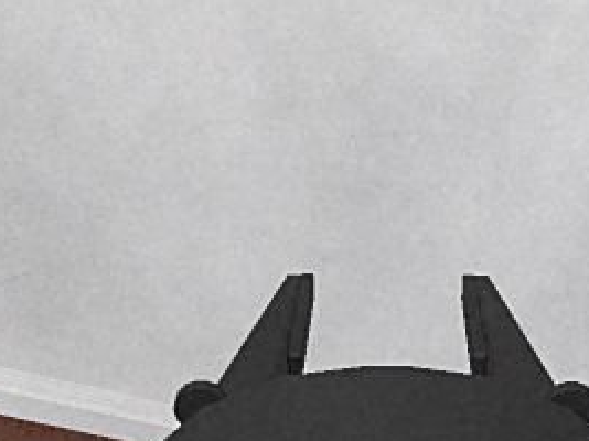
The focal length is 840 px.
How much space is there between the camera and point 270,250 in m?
0.25

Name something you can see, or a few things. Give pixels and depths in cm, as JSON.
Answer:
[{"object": "tray", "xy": [303, 23], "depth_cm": 23.7}]

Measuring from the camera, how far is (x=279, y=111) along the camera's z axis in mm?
240

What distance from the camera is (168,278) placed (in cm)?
24.4

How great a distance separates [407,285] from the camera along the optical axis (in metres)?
0.25

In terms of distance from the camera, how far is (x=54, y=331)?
0.799 ft

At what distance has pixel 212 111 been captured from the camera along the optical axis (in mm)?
239

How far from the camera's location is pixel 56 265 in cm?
24.1
